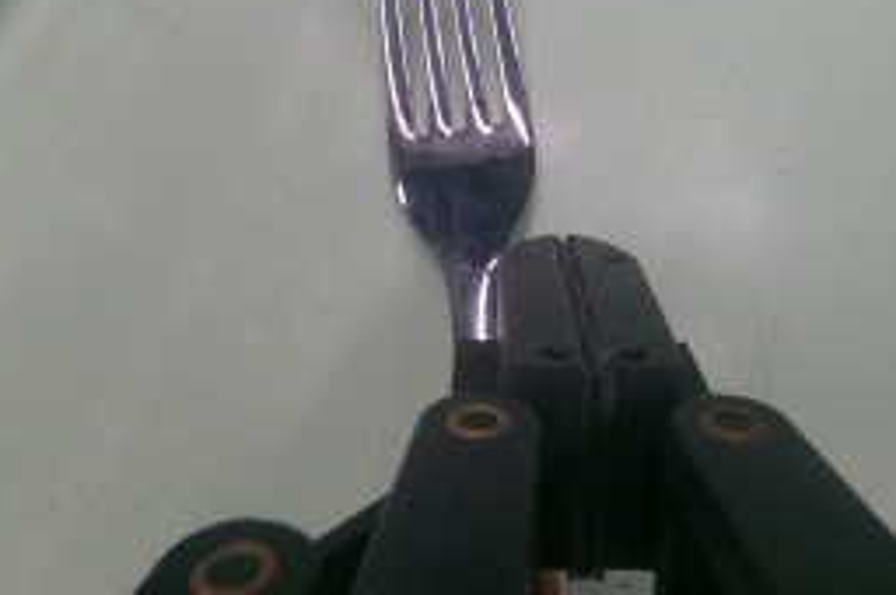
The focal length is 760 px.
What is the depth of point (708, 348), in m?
0.12
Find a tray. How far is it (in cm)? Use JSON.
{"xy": [92, 306], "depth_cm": 12.8}
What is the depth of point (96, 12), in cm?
14.4
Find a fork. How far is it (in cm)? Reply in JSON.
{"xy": [460, 152], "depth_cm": 12.8}
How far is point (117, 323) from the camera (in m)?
0.13
